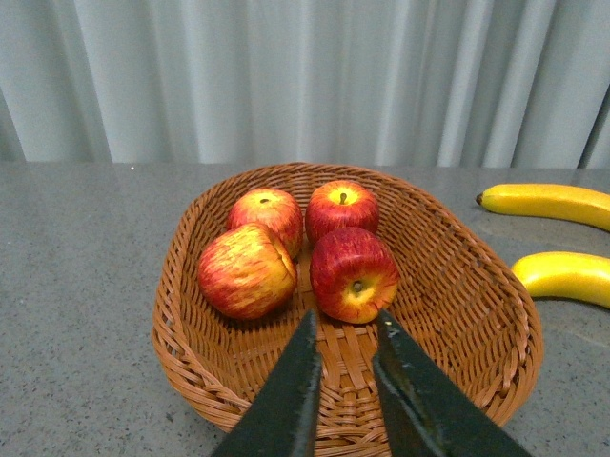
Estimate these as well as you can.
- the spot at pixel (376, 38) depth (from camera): 0.562 m
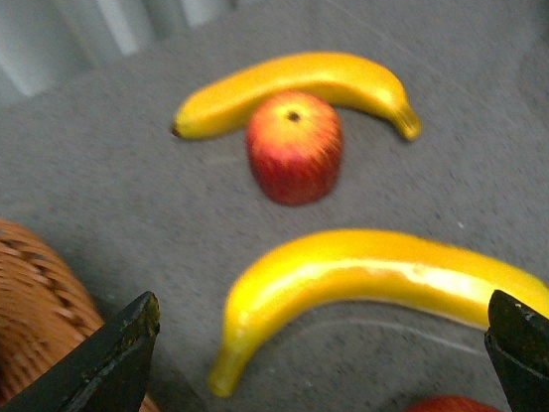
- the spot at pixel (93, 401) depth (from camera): 0.071 m
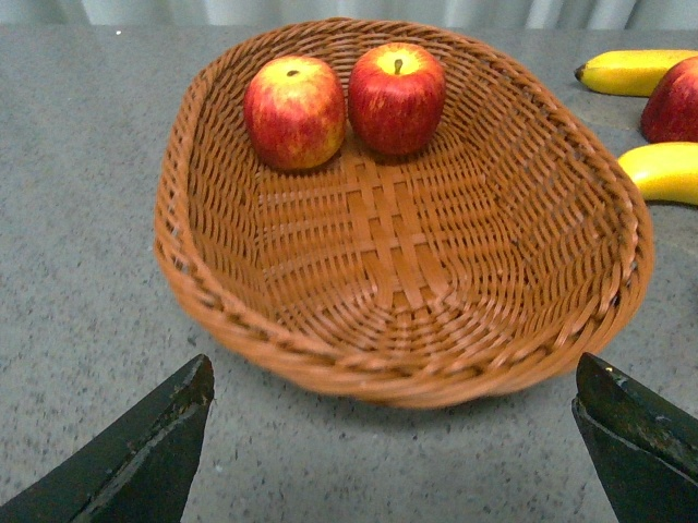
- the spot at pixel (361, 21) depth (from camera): 0.356 m
